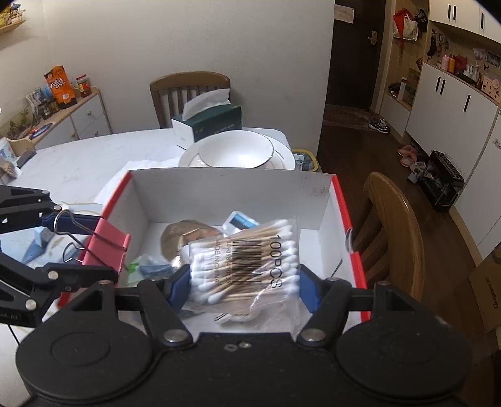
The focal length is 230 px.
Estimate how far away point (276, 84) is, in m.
1.049
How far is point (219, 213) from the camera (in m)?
0.335
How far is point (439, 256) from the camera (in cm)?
110.1
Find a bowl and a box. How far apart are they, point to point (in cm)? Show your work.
Bowl: pixel (235, 149), depth ≈ 37.9 cm
Box: pixel (223, 117), depth ≈ 48.8 cm
Offset in the image plane ≈ 11.1 cm
Depth offset = 48.8 − 37.9 = 10.9 cm
Total distance = √(offset in the image plane² + depth offset²) = √(11.1² + 10.9²) = 15.6 cm
